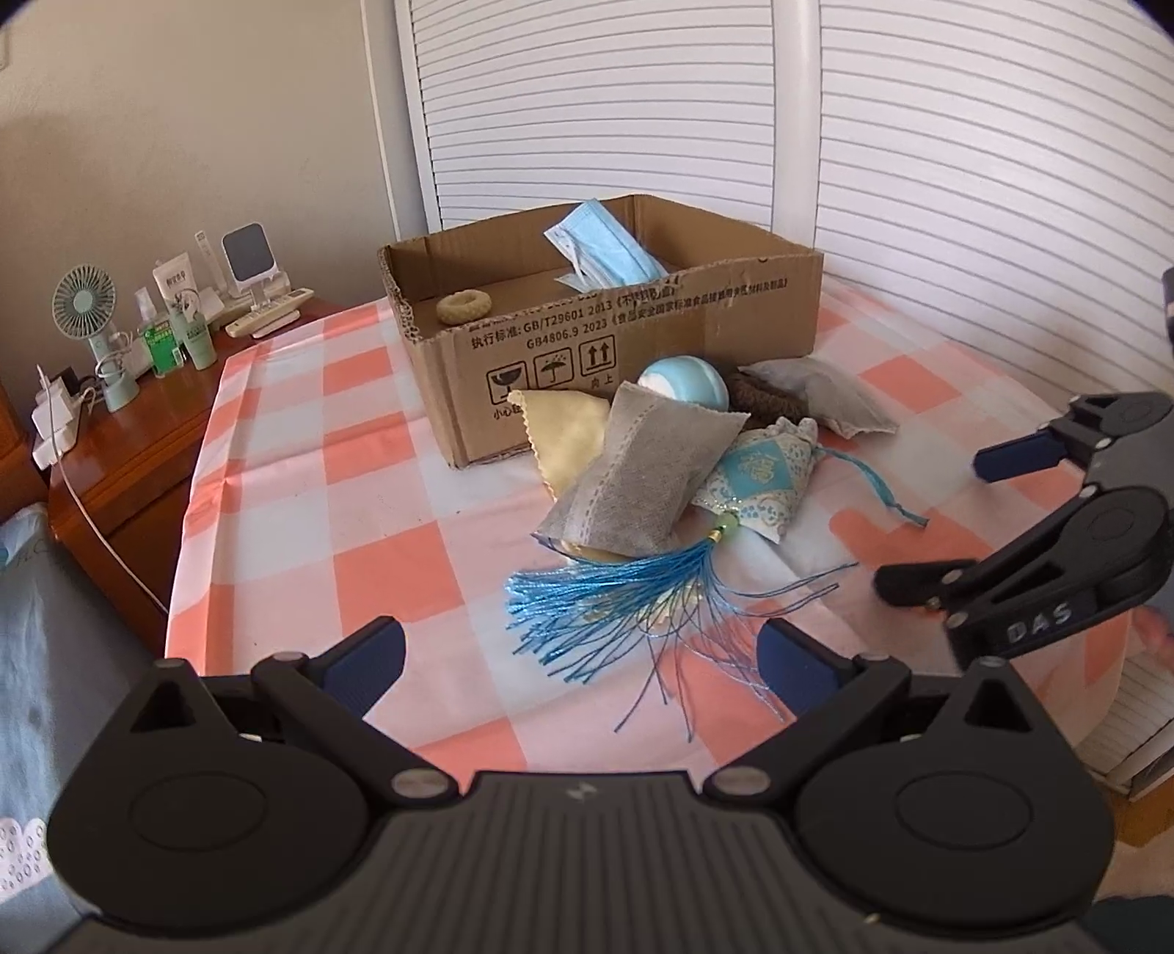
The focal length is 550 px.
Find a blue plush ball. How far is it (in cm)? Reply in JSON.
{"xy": [687, 379], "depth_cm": 25.7}
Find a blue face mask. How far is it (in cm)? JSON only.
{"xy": [605, 256], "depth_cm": 37.8}
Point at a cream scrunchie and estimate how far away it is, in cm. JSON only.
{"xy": [462, 306], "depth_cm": 38.4}
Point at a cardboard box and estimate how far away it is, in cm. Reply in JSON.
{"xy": [739, 296], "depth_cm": 28.7}
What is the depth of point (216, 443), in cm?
33.6
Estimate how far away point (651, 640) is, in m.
0.20
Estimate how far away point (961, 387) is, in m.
0.30
